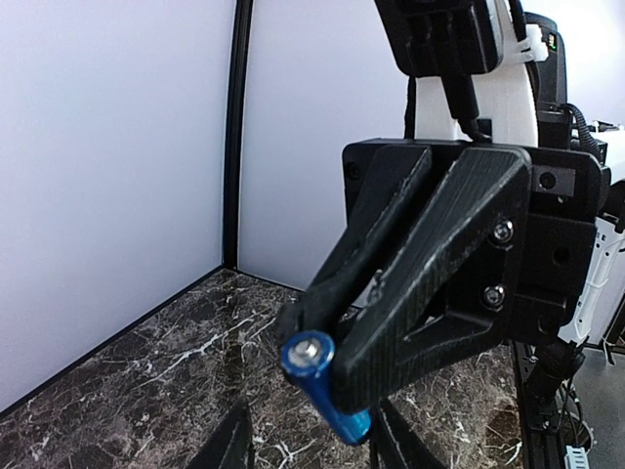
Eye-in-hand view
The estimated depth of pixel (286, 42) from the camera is 69 cm.
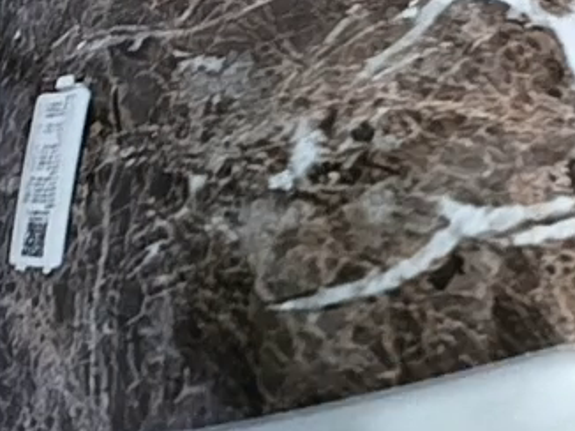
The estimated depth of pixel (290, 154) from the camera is 15 cm.
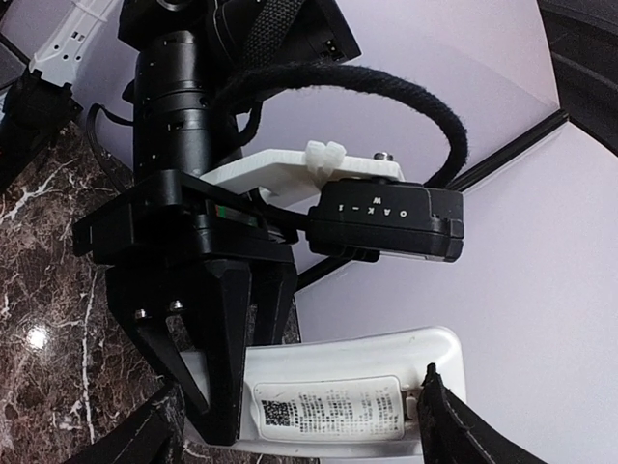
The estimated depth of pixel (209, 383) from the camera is 12 cm.
